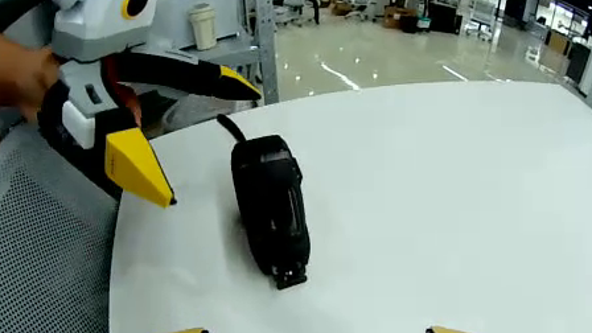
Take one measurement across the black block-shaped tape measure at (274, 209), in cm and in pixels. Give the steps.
True size ≈ 11.3 cm
Endpoints: (257, 137), (292, 285)
Size in pixels = sqrt((292 - 257)^2 + (285 - 137)^2) = 152 px
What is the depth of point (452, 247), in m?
0.230
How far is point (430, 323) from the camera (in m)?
0.185
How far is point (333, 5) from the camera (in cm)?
416.1
